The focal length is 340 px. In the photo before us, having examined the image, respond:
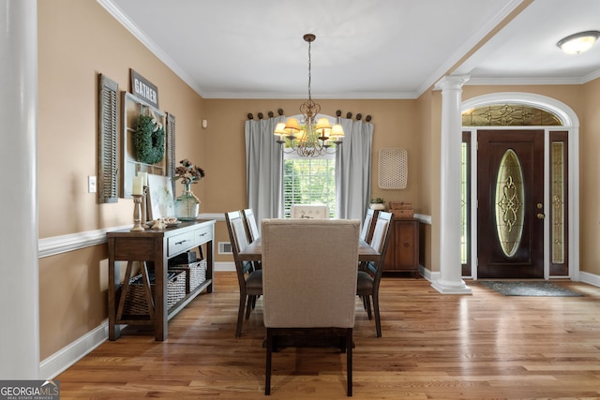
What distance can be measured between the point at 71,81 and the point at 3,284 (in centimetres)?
156

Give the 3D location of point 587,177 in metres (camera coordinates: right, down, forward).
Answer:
(3.84, -0.30, 4.51)

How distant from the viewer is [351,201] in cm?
503

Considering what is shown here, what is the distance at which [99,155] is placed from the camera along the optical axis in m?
2.58

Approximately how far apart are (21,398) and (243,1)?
9.37 feet

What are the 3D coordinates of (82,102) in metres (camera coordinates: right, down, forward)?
(-1.55, -0.69, 2.40)

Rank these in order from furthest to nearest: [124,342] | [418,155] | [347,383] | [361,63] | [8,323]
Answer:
1. [418,155]
2. [361,63]
3. [124,342]
4. [347,383]
5. [8,323]

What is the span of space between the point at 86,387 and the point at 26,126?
1559 mm

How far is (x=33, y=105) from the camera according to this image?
4.49ft

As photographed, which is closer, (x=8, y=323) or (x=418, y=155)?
(x=8, y=323)

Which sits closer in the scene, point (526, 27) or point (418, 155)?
point (526, 27)

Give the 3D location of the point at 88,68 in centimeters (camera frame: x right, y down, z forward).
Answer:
(-155, -96, 248)

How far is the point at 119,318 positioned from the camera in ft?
8.64

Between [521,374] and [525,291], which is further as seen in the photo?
[525,291]

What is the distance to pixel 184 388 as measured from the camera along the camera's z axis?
6.56 ft

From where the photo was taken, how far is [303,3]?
2.73m

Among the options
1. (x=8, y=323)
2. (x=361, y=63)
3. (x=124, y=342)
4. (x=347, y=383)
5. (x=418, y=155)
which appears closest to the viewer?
(x=8, y=323)

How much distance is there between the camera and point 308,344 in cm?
252

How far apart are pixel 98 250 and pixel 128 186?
0.63 meters

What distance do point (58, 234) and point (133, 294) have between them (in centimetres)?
77

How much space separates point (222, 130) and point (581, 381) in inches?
188

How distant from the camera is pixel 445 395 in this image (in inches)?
76.0

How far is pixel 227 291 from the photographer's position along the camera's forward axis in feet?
13.3
